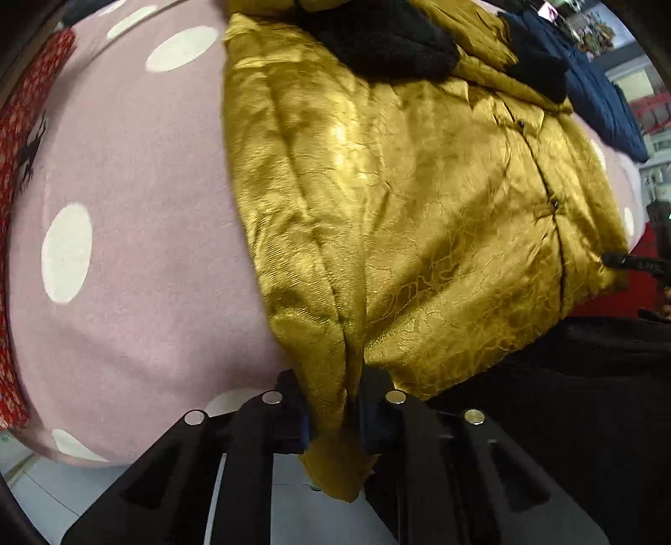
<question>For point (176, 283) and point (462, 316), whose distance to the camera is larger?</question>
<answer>Point (462, 316)</answer>
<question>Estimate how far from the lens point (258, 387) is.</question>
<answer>4.7 inches</answer>
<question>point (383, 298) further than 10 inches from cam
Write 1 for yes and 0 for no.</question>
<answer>0</answer>
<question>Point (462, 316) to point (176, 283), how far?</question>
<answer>6.2 inches</answer>
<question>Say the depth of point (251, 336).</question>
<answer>4.7 inches</answer>
